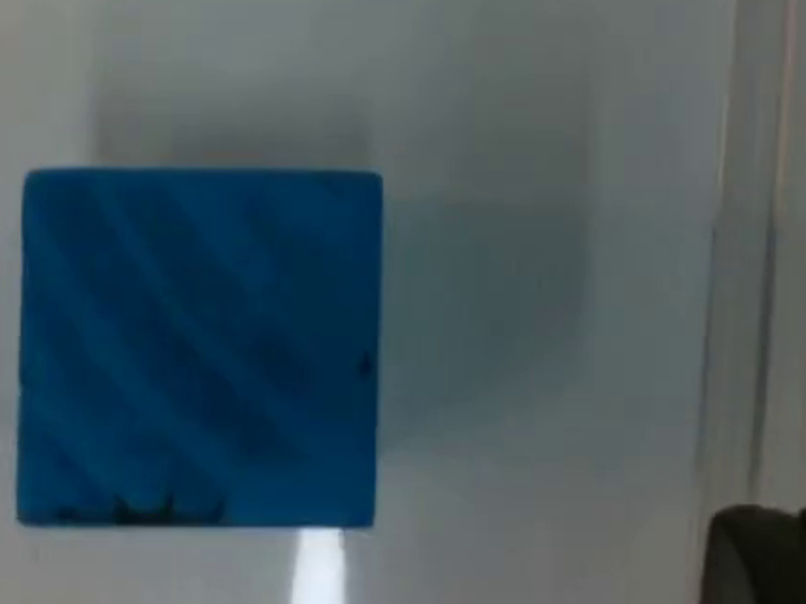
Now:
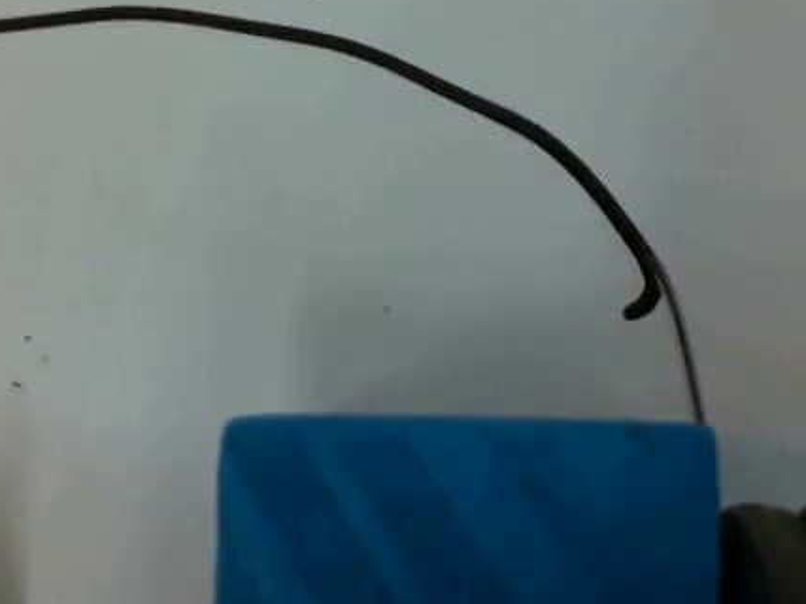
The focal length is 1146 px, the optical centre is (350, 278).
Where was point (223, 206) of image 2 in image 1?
out of view
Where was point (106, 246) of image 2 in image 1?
out of view
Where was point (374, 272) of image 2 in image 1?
out of view
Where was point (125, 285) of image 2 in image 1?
out of view
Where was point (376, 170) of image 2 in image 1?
out of view
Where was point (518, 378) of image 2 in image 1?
out of view
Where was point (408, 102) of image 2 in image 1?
out of view
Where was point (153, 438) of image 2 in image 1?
out of view
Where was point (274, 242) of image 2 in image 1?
out of view
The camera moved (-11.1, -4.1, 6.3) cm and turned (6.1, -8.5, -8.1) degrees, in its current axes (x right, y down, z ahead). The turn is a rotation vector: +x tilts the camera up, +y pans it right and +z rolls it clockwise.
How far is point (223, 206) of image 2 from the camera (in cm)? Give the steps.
Match in image 1: out of view, so can't triangulate
Depth ~ 17.3 cm
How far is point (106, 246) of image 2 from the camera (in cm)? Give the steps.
Match in image 1: out of view, so can't triangulate
Depth ~ 17.5 cm
